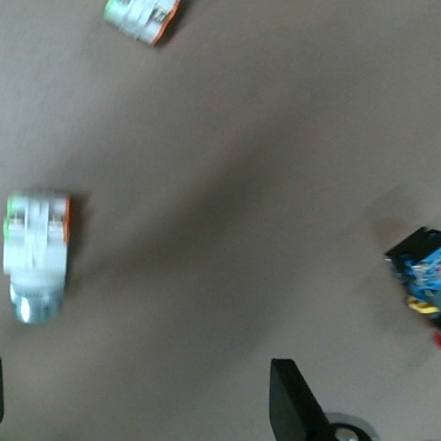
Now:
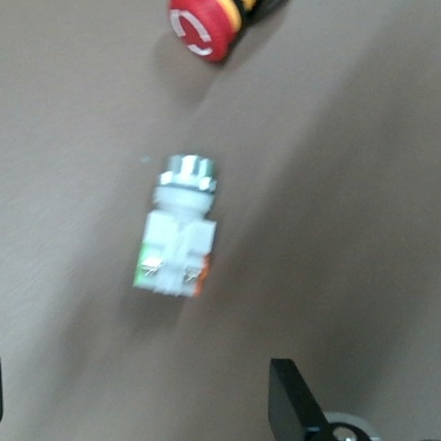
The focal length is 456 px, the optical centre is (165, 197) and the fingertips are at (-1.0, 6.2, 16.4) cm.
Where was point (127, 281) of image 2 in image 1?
[98, 12]
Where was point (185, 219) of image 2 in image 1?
out of view
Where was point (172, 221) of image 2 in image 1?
out of view
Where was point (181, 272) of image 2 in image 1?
[151, 7]
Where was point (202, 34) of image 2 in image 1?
out of view
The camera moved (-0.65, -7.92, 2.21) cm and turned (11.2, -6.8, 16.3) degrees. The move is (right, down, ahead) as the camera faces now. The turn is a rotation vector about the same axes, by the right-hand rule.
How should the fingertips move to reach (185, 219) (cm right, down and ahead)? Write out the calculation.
Match in image 1: out of view, so can't triangulate
Depth: about 20.7 cm
Right of the camera = (x - centre x) * depth / focal length = (185 - 165) * 20.7 / 456 = 0.9 cm
Down from the camera = (y - centre y) * depth / focal length = (219 - 197) * 20.7 / 456 = 1.0 cm
From the fingertips = (right, down, depth) - fingertips = (0.9, 1.0, 20.7) - (-1.0, 6.2, 16.4) = (1.9, -5.2, 4.3) cm
Would closing now pinch that exact spot? no
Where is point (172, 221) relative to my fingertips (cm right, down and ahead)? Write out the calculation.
Match in image 1: out of view, so can't triangulate
Depth: about 20.6 cm
Right of the camera = (x - centre x) * depth / focal length = (172 - 165) * 20.6 / 456 = 0.3 cm
Down from the camera = (y - centre y) * depth / focal length = (221 - 197) * 20.6 / 456 = 1.1 cm
From the fingertips = (right, down, depth) - fingertips = (0.3, 1.1, 20.6) - (-1.0, 6.2, 16.4) = (1.3, -5.1, 4.2) cm
Would closing now pinch that exact spot? no
